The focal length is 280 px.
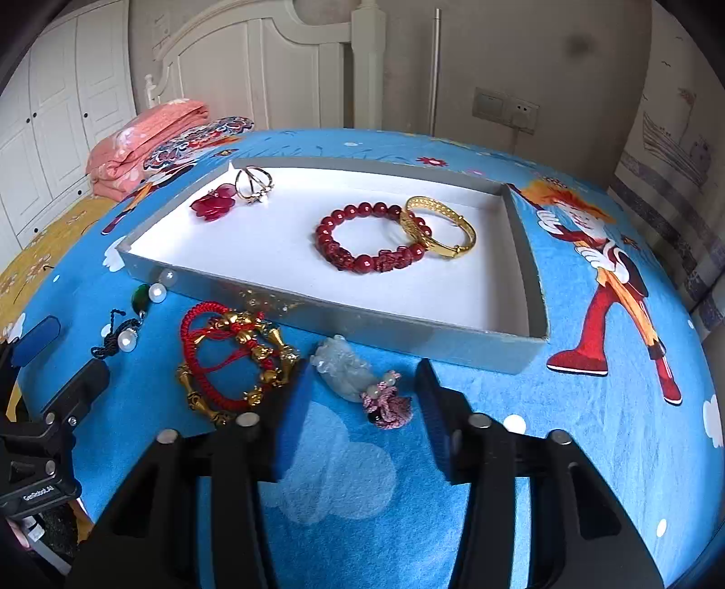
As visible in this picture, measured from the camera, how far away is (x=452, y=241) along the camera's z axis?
197 millimetres

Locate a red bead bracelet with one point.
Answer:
(369, 238)

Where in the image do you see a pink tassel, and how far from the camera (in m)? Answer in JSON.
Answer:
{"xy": [389, 407], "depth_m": 0.107}

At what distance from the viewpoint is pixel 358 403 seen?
12.0cm

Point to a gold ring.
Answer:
(254,184)

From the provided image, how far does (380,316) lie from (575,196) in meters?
0.388

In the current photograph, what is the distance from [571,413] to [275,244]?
22.0 cm

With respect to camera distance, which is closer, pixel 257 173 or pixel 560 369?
pixel 560 369

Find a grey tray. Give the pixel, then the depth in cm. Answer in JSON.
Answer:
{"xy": [408, 333], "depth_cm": 12.1}

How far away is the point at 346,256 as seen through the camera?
0.549ft

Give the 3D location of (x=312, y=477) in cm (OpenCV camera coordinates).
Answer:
(-2.1, 7.3, 9.7)

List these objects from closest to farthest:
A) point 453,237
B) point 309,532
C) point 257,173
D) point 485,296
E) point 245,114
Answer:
point 309,532 → point 485,296 → point 453,237 → point 257,173 → point 245,114

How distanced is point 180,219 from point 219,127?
2.042ft

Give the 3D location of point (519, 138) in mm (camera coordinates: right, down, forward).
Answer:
(414, -431, 572)

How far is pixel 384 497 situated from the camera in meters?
0.091

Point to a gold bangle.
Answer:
(442, 227)

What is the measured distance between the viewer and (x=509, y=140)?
1.939 feet

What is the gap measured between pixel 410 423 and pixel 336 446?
0.110 ft

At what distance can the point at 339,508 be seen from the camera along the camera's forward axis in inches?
3.46

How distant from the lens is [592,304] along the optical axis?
16.1 cm

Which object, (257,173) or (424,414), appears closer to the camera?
(424,414)

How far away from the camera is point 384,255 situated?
168mm
